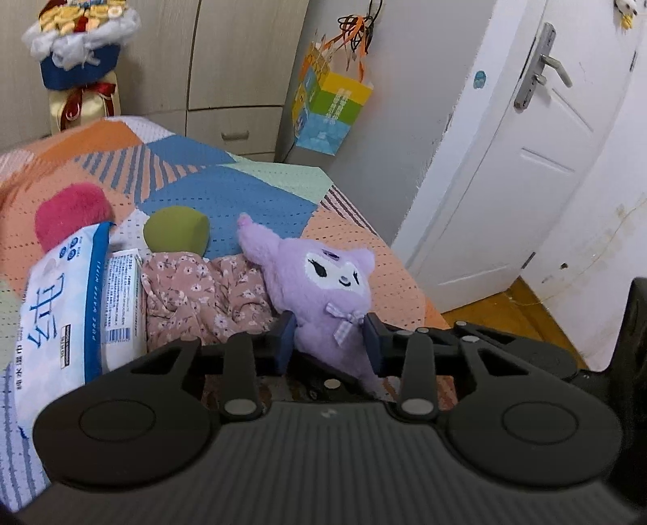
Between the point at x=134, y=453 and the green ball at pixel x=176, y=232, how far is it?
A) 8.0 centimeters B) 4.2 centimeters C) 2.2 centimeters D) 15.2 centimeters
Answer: D
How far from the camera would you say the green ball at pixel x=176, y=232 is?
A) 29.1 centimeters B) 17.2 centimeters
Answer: B
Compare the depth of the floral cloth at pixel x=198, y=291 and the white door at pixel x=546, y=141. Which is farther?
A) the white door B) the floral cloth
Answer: A
